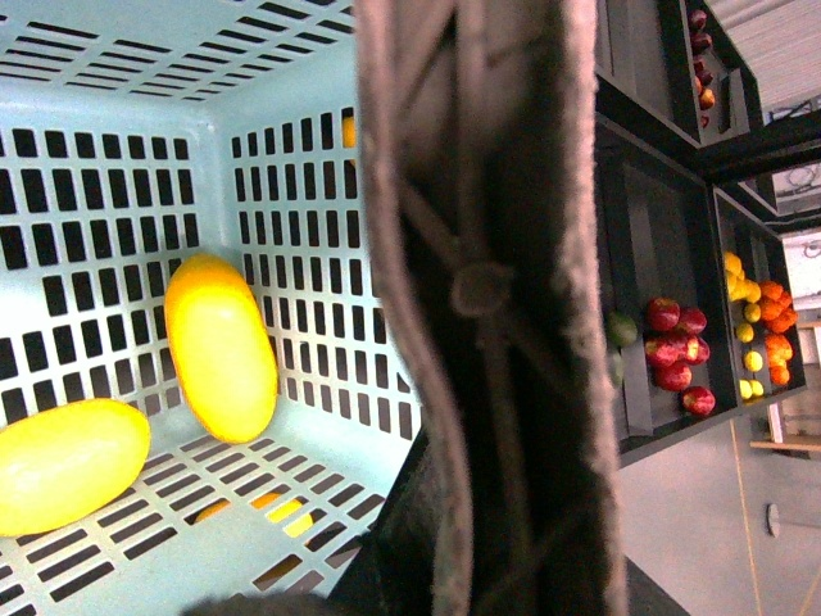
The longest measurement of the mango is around 11.4 centimeters.
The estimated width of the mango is 5.4 centimeters.
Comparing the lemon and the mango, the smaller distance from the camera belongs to the lemon.
